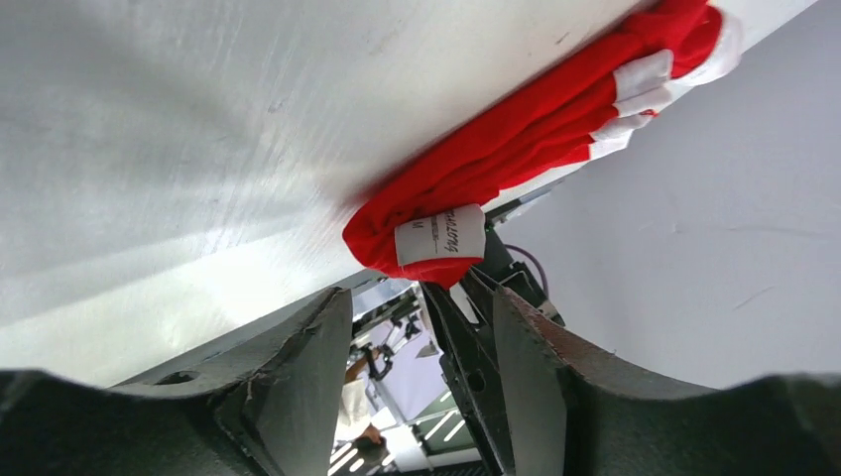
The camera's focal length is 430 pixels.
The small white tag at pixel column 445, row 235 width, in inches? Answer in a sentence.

The true width of the small white tag at pixel column 445, row 235 is 0.7 inches.

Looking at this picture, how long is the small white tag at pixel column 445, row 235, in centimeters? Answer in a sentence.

At its longest, the small white tag at pixel column 445, row 235 measures roughly 4.0 centimeters.

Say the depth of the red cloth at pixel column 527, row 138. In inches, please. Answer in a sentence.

Seen from the camera, the red cloth at pixel column 527, row 138 lies at a depth of 6.8 inches.

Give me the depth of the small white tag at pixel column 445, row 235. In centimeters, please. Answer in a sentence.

Relative to the camera, the small white tag at pixel column 445, row 235 sits at a depth of 18.6 centimeters.

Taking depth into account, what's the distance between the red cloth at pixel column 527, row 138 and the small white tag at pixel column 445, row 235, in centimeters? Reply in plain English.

Straight-line distance, the red cloth at pixel column 527, row 138 to the small white tag at pixel column 445, row 235: 5.3 centimeters.

